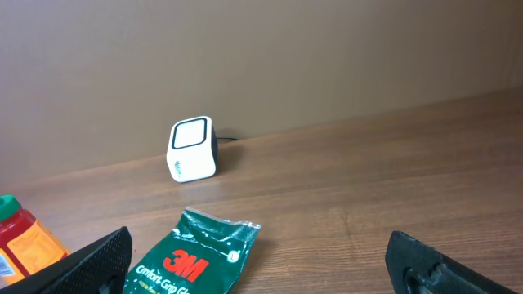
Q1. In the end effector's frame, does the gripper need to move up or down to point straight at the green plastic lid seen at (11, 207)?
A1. Down

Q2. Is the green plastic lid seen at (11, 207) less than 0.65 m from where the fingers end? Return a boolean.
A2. True

